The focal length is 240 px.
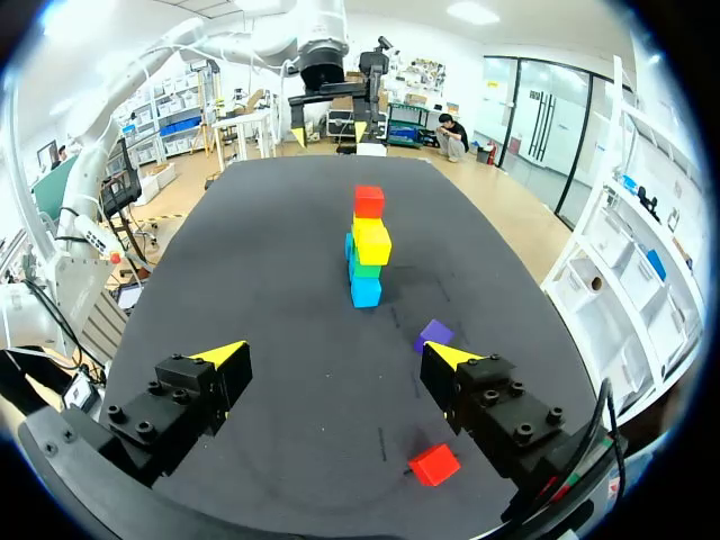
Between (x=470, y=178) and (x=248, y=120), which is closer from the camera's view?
(x=248, y=120)

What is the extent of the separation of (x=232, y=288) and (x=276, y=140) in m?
3.63

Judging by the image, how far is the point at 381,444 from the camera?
170 mm

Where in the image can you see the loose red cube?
(432, 464)

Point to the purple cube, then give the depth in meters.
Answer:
(432, 334), 0.230 meters

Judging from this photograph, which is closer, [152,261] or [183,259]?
[183,259]

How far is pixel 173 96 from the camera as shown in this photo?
2.53 metres

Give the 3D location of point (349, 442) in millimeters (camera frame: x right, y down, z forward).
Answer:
(4, 165, 172)

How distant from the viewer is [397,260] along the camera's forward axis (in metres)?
0.36

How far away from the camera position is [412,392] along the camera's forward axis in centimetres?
21.1

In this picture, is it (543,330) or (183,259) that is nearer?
(543,330)

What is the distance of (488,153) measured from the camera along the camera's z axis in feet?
11.91

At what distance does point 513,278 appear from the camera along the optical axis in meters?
0.34

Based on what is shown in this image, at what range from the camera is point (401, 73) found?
129.22 inches

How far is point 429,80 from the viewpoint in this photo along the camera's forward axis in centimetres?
336.8

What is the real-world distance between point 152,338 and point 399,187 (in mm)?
588

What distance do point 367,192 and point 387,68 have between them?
2.52 metres

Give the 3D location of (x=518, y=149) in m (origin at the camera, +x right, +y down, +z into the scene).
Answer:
(3.336, -2.177, 3.276)

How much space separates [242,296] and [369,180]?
1.418 feet
